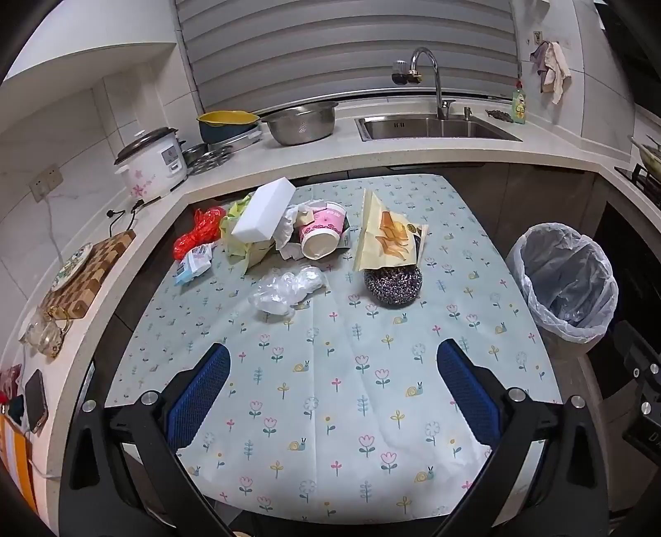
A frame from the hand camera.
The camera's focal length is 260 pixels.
Distance of the yellow snack bag at pixel (388, 236) relative to the floral cloth at pixel (331, 372)? No need to be exact.
Answer: 0.18 meters.
Say which is nearer to the lens: the red bag at pixel (198, 231) or the steel scourer at pixel (393, 285).
Answer: The steel scourer.
What is the depth value of the sink at pixel (434, 128)? No need to be exact.
Answer: 0.94 meters.
Is the yellow snack bag at pixel (388, 236) nearer the camera than the rice cooker at pixel (153, 165), or is it the reverse?
Answer: The yellow snack bag.
Given the floral cloth at pixel (331, 372) and the pink paper cup at pixel (322, 236), return the one closer to the camera.
Answer: The floral cloth.
the depth at the white foam block at pixel (265, 215)? No need to be exact.
Answer: 0.35 meters.
